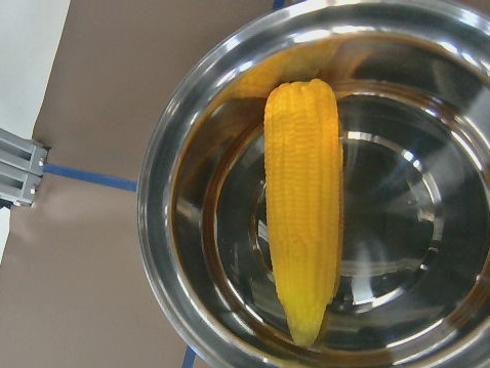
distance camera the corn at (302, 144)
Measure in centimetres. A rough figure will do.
The depth is 31 cm.

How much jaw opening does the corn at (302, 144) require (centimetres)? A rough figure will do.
5 cm wide.

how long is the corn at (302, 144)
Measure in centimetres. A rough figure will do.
It's about 17 cm long.

